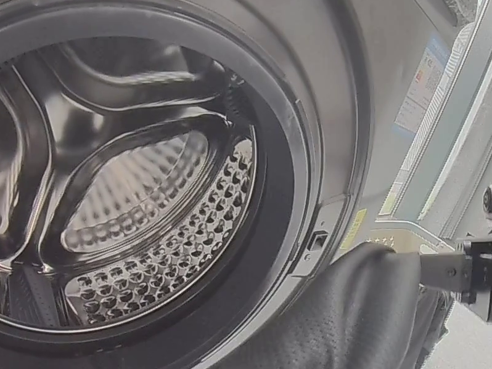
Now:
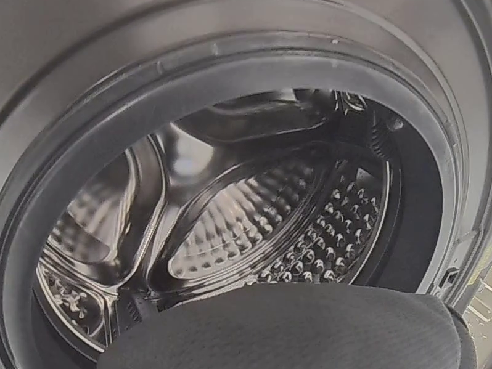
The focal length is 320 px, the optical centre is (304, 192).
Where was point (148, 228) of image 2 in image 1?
[37, 198]
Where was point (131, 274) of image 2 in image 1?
[23, 247]
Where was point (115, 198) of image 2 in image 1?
[6, 168]
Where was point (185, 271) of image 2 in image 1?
[80, 245]
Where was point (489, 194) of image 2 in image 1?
[352, 158]
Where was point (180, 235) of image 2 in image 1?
[70, 205]
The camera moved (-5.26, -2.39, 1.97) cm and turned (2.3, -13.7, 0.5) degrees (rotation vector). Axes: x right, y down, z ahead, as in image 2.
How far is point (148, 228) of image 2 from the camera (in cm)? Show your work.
Same point in image 1: (37, 198)
Lens distortion: too large to triangulate
Estimated depth: about 42.7 cm
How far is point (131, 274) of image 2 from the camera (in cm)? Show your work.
Same point in image 1: (23, 247)
Lens distortion: too large to triangulate
Estimated depth: about 44.9 cm
